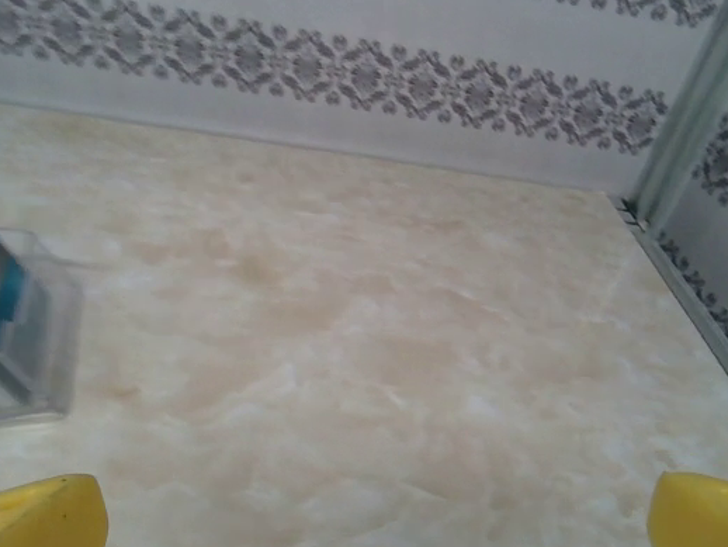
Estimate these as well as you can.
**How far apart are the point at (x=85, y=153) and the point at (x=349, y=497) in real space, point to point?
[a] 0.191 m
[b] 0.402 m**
[b]

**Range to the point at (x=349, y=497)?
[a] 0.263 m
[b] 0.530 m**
[a]

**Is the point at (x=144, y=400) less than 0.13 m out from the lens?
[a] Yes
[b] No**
[b]

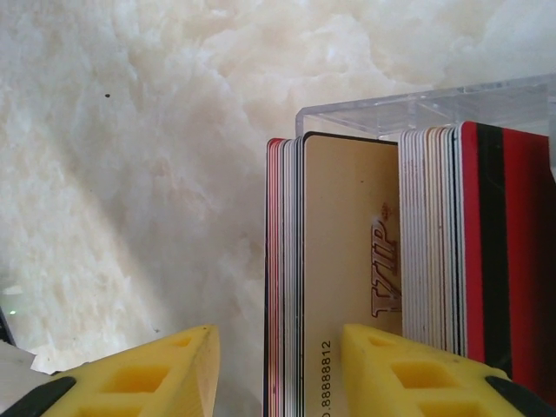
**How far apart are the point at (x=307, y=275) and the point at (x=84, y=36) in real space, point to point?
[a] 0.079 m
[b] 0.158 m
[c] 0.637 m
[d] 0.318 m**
[d]

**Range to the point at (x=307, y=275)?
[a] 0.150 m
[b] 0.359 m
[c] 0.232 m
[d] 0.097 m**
[d]

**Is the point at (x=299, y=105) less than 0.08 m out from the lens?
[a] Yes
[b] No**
[b]

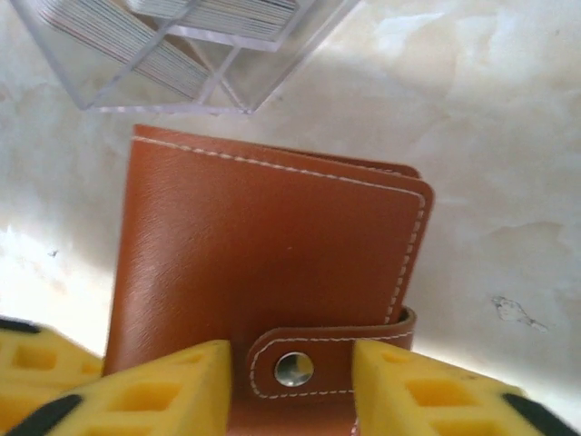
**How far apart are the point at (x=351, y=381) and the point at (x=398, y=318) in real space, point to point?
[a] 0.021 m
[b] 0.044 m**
[a]

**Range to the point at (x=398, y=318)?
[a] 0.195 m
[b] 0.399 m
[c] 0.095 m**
[c]

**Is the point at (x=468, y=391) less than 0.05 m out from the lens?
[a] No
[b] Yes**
[a]

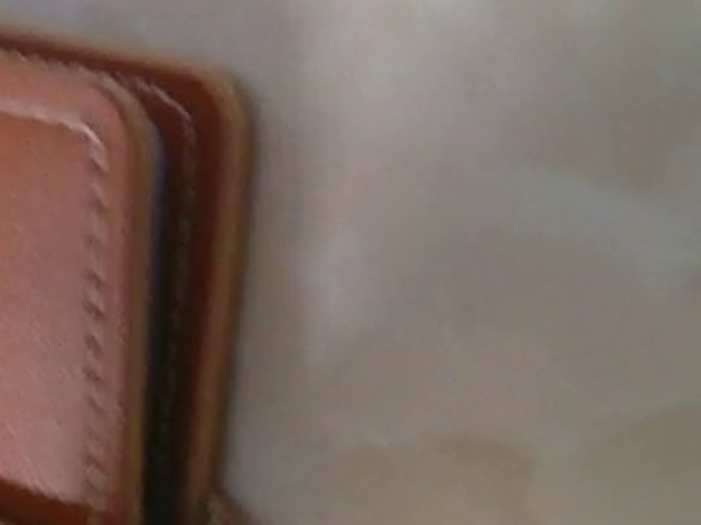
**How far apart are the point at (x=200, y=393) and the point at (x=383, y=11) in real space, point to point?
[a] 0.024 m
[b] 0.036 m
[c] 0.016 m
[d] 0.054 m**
[b]

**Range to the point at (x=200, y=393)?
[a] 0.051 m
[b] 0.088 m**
[b]

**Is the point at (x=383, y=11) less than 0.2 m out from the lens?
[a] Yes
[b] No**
[a]

